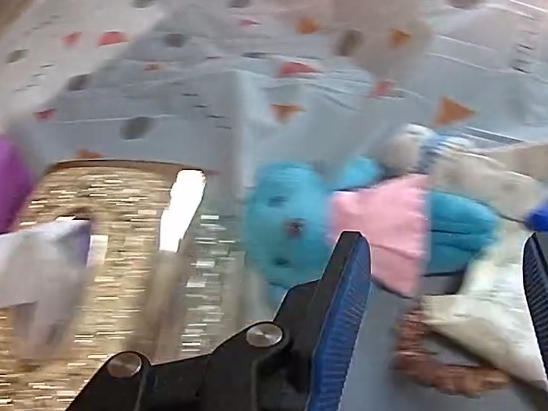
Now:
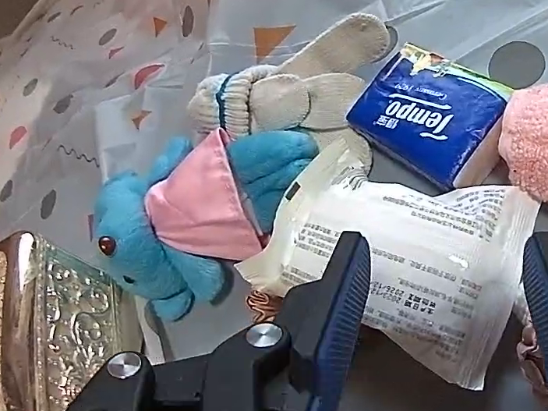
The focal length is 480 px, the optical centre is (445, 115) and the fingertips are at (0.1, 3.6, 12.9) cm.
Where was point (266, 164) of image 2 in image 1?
[463, 225]
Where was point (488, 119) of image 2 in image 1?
out of view
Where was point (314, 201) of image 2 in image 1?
[498, 271]
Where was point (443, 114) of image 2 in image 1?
out of view
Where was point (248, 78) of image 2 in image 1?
[455, 145]
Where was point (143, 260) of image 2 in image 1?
[318, 254]
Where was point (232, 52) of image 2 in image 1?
[419, 106]
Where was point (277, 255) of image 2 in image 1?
[460, 301]
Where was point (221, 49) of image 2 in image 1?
[413, 100]
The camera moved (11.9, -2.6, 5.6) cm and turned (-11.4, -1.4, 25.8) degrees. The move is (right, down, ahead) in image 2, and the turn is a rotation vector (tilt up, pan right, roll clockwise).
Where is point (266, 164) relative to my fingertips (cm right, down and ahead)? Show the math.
In image 1: (463, 225)
Lens distortion: small
With the camera's turn undone = (463, 225) rotated by (11.4, 1.4, -25.8) degrees = (498, 110)
Parallax in x = 498 − 266 = 232 px
Pixels from centre = 498 − 445 = 53 px
Depth = (focal length × move right − pixels from centre × move ahead) / parallax = (480 × 11.9 − 53 × 5.6) / 232 = (5712 − 296.8) / 232 = 5415.2 / 232 = 23.3 cm
Right of the camera ≈ -9.1 cm
Down from the camera ≈ 2.5 cm
From the fingertips = (right, down, depth) − fingertips = (-9.1, 2.5, 23.3) − (0.1, 3.6, 12.9) = (-9.2, -1.1, 10.4) cm
Between the fingers? no
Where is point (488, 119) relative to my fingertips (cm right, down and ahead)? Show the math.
In image 1: out of view, so can't triangulate
Depth by eye ≈ 21.1 cm
Right of the camera = (x − centre x) × depth / focal length = (488 − 445) × 21.1 / 480 = 1.9 cm
Down from the camera = (y − centre y) × depth / focal length = (119 − 115) × 21.1 / 480 = 0.2 cm
From the fingertips = (right, down, depth) − fingertips = (1.9, 0.2, 21.1) − (0.1, 3.6, 12.9) = (1.8, -3.4, 8.2) cm
Between the fingers? no
